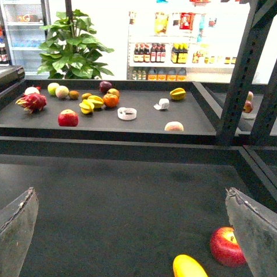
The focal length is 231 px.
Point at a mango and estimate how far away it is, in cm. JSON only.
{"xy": [189, 267], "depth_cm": 46.5}
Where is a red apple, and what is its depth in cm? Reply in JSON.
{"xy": [224, 245], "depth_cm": 49.5}
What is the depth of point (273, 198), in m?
0.614
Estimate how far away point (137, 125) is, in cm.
110.3
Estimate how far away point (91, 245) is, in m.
0.559
